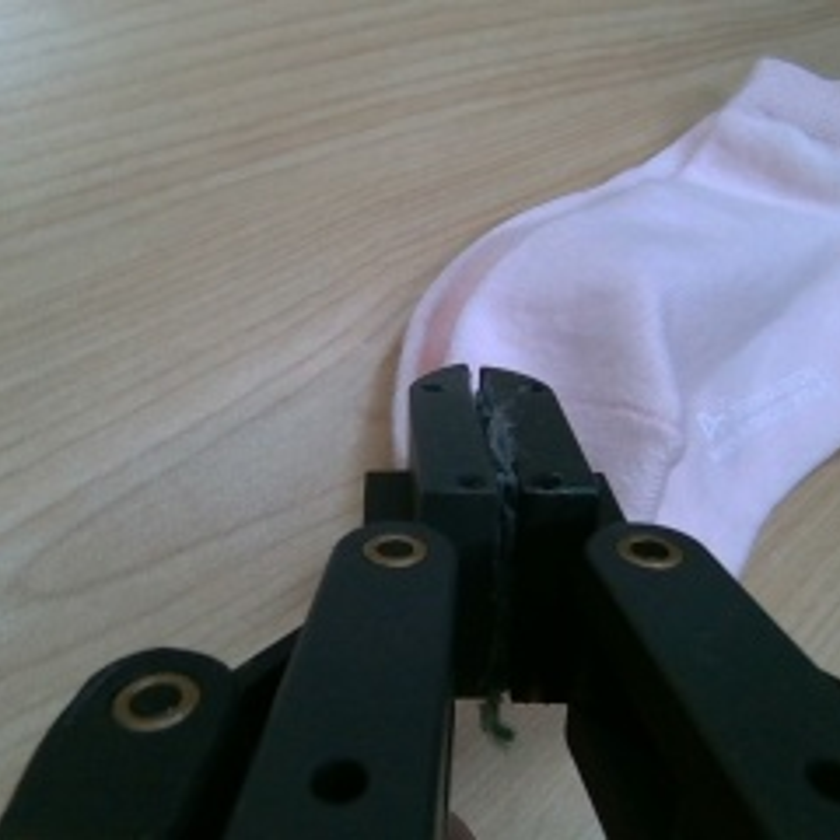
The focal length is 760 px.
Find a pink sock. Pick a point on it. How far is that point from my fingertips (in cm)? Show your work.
Where the fingertips would meet: pixel (464, 470), depth ≈ 11.4 cm
Pink sock: pixel (740, 299), depth ≈ 15.8 cm
Forward = object depth - fingertip depth = 15.8 - 11.4 = 4.4 cm
Right of the fingertips ≈ 6.1 cm
Down from the fingertips ≈ -3.3 cm
Distance = √(forward² + right² + down²) = √(4.4² + 6.1² + (-3.3)²) = 8.2 cm
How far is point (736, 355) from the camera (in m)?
0.159
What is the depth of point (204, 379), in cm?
12.3
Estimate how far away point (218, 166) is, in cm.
14.4
